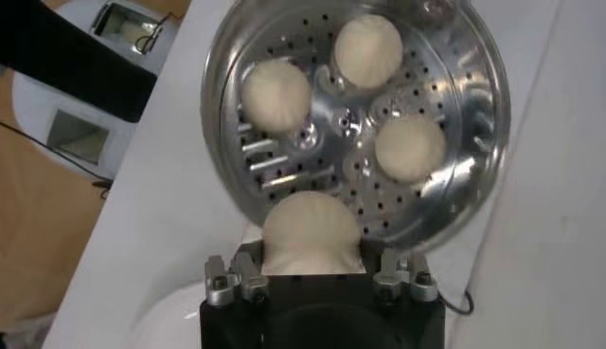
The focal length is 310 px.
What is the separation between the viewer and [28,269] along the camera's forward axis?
3.783 feet

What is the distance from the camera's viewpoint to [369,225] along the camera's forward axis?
35.4 cm

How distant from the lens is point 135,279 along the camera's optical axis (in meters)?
0.475

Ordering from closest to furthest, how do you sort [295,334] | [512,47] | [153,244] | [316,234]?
[295,334], [316,234], [153,244], [512,47]

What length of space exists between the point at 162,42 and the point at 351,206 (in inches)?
38.21

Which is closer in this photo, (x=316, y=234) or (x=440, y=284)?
(x=316, y=234)

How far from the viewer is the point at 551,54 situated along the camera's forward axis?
556 mm

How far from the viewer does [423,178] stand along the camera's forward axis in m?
0.345

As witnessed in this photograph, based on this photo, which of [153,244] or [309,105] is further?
[153,244]

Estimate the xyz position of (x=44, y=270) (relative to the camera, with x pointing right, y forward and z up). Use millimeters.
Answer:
(-977, 1158, -339)

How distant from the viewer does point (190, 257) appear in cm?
48.4

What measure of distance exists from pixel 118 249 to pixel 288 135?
334 millimetres

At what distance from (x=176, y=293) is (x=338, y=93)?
0.362 meters

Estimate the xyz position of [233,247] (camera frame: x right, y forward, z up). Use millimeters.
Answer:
(-113, 490, -105)

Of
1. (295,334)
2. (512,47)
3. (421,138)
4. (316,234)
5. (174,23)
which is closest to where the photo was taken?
(295,334)

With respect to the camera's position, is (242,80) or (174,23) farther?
(174,23)

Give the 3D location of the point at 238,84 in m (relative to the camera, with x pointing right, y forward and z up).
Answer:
(-0.074, 0.344, 0.105)

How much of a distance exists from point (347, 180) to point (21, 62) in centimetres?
76.6

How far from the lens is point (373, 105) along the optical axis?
35.8 centimetres

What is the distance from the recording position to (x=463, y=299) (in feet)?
1.694

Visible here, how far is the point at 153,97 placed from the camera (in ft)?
1.605

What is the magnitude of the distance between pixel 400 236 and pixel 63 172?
1323 mm

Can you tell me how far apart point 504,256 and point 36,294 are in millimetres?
1509
